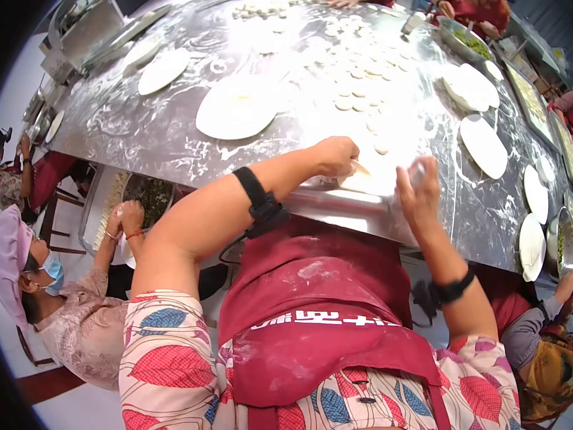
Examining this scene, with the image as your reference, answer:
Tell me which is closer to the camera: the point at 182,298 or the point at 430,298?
the point at 182,298

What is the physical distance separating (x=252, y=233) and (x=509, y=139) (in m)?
0.804

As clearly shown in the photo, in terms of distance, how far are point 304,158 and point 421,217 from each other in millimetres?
191

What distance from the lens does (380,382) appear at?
0.508 feet

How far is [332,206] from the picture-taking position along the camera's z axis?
0.350 metres

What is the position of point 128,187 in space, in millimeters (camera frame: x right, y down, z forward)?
(-617, -108, 686)

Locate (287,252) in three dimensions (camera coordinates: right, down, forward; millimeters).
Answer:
(1, 73, 425)

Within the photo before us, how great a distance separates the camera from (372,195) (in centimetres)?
37.3

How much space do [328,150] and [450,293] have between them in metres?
0.292

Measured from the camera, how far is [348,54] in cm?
44.9

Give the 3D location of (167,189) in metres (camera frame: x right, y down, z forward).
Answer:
(-0.441, -0.095, 0.717)

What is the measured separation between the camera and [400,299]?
374 millimetres

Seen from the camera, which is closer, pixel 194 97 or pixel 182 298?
pixel 182 298

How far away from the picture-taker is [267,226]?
321 mm

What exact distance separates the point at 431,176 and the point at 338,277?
0.223 m

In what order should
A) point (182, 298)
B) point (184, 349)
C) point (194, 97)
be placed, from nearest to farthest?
point (184, 349), point (182, 298), point (194, 97)

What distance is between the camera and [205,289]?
4.237ft

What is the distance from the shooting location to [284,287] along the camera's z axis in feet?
1.170

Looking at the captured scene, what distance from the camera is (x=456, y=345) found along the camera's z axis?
217 millimetres

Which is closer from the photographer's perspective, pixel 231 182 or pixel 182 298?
pixel 182 298

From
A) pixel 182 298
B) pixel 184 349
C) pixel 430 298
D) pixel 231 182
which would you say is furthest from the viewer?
pixel 430 298

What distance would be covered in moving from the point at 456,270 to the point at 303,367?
0.882 ft

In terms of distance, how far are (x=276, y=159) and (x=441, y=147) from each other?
39.6 centimetres
